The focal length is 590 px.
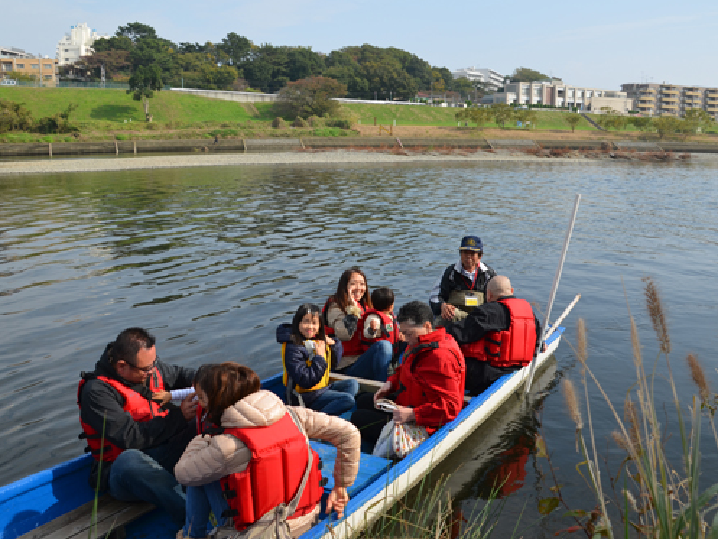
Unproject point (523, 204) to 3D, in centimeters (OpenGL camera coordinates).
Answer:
(733, 289, -2629)

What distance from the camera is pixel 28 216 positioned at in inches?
871

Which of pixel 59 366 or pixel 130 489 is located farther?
pixel 59 366

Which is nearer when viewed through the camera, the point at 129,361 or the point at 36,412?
the point at 129,361

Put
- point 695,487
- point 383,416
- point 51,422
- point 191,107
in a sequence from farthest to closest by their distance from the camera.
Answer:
point 191,107 > point 51,422 > point 383,416 > point 695,487

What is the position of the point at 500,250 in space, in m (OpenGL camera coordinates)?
(4.07, 0.54, -16.97)

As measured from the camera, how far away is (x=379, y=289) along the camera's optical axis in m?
7.59

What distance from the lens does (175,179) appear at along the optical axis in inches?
1349

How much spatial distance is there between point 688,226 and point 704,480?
18.1 metres

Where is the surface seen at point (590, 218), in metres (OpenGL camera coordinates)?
(9.09, 1.99, -23.23)

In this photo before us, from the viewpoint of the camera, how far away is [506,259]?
1587 cm

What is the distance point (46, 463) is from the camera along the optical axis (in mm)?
6455

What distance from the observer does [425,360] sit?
17.6 ft

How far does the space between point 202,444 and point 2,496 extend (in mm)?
2009

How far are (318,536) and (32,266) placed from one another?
13.5m

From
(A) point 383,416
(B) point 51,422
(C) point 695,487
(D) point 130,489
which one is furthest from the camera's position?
(B) point 51,422

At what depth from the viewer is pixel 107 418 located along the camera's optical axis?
4.60 metres

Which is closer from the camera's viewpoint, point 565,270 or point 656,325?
point 656,325

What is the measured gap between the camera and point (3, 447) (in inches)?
267

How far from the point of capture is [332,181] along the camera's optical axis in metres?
34.6

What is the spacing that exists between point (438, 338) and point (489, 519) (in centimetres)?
185

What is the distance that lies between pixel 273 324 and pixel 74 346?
3.31 metres

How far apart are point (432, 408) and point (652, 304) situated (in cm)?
340
